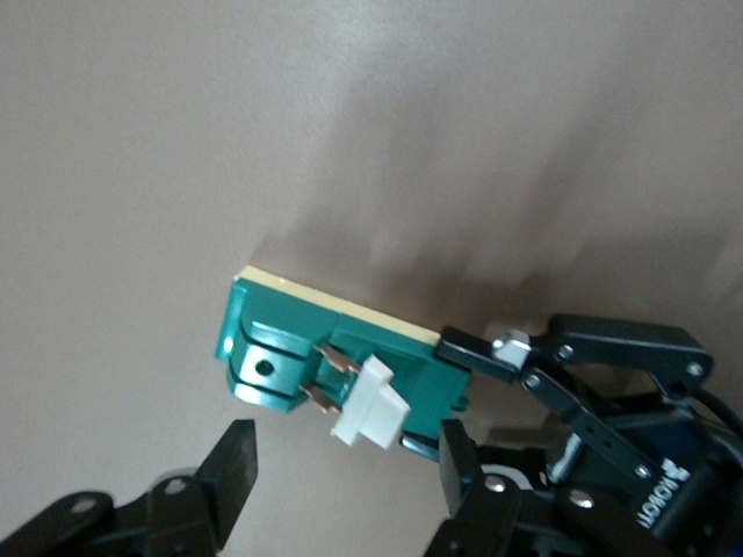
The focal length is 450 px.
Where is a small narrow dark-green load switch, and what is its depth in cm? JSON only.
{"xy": [295, 345], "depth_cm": 18.5}
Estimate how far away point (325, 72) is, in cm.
19.1
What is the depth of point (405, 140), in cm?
19.8
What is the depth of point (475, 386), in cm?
23.7
